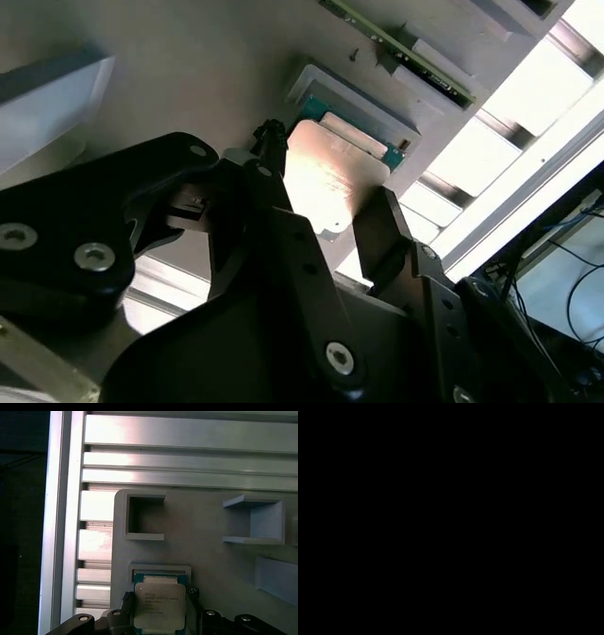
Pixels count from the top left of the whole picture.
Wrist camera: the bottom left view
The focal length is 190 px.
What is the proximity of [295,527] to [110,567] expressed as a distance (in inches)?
7.40

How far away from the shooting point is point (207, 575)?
18.0 cm

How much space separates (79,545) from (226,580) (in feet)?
0.494

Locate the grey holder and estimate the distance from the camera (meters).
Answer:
(209, 518), 0.181 meters

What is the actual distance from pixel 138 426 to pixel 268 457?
0.139 metres

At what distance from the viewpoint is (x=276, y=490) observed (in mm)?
188

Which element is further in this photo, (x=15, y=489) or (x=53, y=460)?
(x=15, y=489)

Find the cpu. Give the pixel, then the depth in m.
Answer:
(159,611), 0.152 m

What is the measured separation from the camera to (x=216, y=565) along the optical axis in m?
0.180

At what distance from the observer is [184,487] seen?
189mm

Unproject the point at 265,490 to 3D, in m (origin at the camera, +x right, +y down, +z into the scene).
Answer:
(0.120, -0.036, 0.188)

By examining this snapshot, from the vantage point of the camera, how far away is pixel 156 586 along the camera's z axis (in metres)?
0.153

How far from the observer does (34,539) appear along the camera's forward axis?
102.9 cm

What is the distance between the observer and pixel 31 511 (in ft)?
3.393

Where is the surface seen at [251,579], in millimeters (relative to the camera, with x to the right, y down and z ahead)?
(101, 53, 179)

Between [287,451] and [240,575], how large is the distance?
13.6cm

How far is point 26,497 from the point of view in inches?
40.85

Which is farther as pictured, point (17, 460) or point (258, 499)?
point (17, 460)

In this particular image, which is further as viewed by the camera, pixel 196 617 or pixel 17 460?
pixel 17 460
